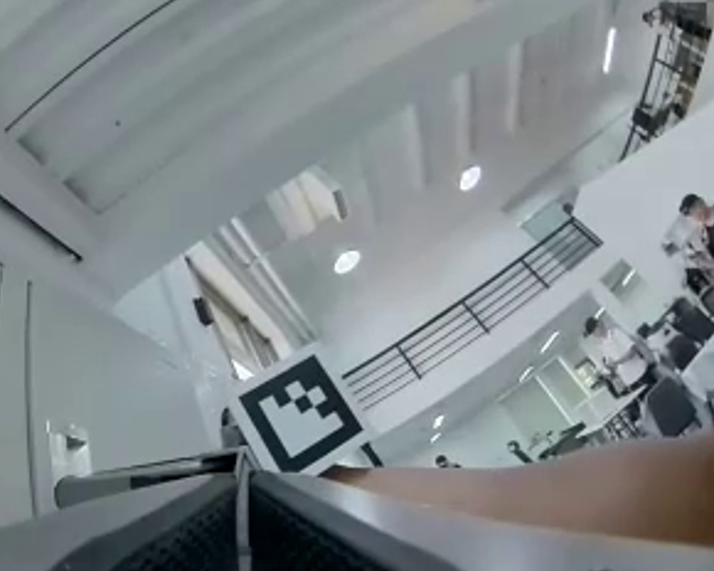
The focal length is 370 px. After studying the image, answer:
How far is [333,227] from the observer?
18.171 ft

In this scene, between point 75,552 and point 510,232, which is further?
point 510,232

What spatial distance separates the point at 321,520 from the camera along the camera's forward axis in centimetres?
7.4

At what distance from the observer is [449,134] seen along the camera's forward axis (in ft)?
17.914

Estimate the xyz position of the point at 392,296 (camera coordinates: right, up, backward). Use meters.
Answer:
(0.645, -0.196, -6.829)

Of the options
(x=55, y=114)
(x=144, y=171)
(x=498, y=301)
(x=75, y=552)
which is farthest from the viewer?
(x=498, y=301)

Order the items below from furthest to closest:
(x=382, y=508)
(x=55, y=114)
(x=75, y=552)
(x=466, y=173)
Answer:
(x=466, y=173) → (x=55, y=114) → (x=382, y=508) → (x=75, y=552)

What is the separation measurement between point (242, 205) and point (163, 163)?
1.236 ft

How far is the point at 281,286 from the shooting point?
5.482 metres

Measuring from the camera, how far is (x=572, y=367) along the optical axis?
22.929ft

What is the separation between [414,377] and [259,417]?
21.716 ft

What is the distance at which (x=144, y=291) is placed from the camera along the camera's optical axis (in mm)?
1645

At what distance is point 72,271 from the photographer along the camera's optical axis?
3.553 ft

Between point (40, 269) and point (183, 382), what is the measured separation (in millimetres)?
896

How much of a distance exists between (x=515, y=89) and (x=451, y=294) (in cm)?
346.2

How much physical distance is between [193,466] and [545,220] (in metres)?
8.348

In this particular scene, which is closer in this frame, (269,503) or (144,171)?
(269,503)

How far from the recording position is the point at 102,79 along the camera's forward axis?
96.6 cm

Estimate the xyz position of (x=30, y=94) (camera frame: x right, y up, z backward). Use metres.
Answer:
(-1.018, 0.667, -0.834)

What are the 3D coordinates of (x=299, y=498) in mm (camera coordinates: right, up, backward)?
(-12, -53, -83)

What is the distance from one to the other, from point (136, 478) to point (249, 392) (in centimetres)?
8.2

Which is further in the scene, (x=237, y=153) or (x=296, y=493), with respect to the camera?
(x=237, y=153)

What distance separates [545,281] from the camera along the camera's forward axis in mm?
7033
